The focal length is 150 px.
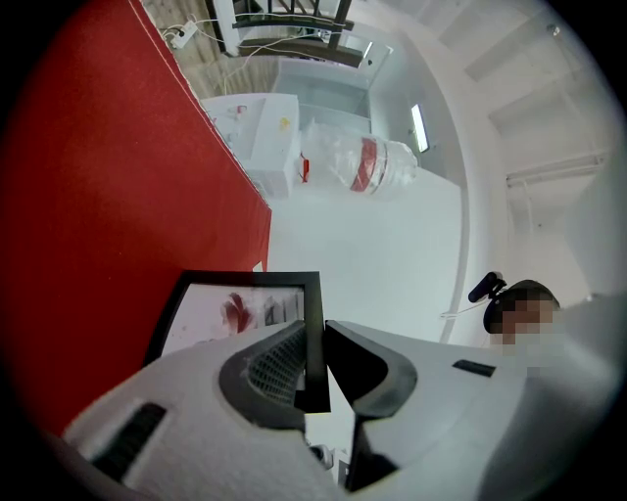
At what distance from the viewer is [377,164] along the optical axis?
0.443m

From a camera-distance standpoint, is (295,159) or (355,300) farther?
(355,300)

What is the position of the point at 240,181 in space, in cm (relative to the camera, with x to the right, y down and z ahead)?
(-15.2, -14.1, 27.4)

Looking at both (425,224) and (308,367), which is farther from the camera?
(425,224)

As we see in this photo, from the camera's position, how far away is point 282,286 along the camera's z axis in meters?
0.133

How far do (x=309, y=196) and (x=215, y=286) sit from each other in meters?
0.642

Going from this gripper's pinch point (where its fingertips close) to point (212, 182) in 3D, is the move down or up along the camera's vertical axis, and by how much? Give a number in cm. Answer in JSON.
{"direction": "up", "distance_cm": 14.9}

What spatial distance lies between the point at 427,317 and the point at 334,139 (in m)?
1.229

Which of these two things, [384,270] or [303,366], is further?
[384,270]

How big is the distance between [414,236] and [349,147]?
2.257 ft

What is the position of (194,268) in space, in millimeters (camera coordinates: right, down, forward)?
(-153, 25, 159)

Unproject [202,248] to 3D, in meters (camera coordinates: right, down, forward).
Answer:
(-0.153, -0.002, 0.175)

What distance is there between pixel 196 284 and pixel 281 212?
589 millimetres

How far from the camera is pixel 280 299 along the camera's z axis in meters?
0.126

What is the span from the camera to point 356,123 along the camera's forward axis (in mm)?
2816

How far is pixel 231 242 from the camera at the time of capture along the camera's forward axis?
27.6 cm

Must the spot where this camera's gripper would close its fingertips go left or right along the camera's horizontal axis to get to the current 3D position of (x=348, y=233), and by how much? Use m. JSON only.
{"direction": "right", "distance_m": 0.168}

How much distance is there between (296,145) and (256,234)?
0.312 m

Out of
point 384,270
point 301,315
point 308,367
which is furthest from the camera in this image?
point 384,270

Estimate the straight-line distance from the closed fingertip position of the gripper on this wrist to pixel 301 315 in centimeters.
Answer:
2.1

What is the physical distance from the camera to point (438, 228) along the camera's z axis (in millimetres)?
839

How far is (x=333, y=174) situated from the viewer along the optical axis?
1.520 ft

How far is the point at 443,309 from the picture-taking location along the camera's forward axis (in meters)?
0.891

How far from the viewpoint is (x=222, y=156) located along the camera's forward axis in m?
0.185

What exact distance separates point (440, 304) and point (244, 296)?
1.327 metres

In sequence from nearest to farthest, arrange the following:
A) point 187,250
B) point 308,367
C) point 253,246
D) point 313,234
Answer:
point 308,367, point 187,250, point 253,246, point 313,234

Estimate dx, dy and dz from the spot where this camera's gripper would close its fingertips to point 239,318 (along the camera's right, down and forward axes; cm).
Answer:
(-7.3, 0.8, 0.6)
